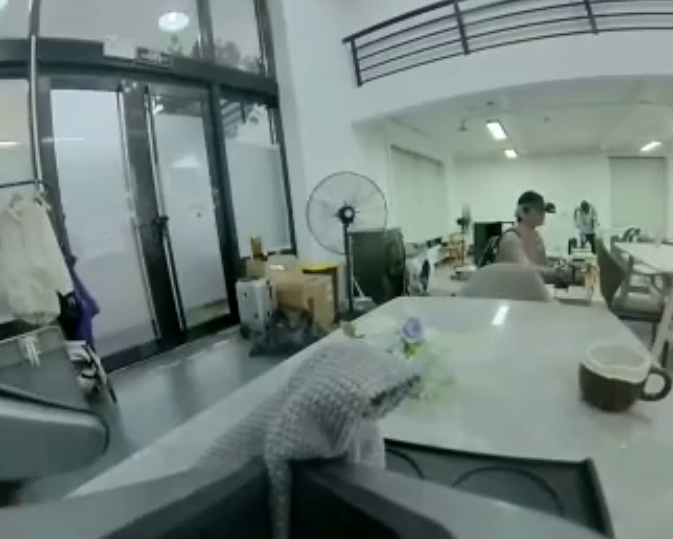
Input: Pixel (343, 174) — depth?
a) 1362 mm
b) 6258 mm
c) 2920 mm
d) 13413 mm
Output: c)
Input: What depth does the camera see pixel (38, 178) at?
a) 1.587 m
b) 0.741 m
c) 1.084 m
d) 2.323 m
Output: a)
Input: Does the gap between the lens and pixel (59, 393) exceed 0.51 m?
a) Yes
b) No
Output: a)
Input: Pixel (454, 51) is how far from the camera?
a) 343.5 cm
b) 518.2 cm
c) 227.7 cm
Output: a)
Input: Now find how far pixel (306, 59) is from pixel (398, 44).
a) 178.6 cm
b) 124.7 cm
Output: b)
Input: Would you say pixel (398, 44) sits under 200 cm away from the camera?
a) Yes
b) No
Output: b)
